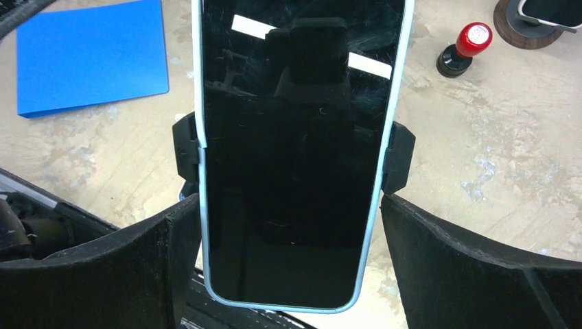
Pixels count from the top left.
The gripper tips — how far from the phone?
About 3.8 cm
